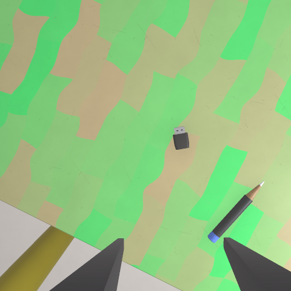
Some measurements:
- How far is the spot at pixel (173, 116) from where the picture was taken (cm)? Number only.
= 37.3
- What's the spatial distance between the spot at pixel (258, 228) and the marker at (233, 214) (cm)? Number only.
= 4.7
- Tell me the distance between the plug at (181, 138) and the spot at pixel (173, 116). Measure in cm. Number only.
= 3.2
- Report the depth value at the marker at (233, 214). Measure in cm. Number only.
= 37.1
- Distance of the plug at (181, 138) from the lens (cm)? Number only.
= 36.8
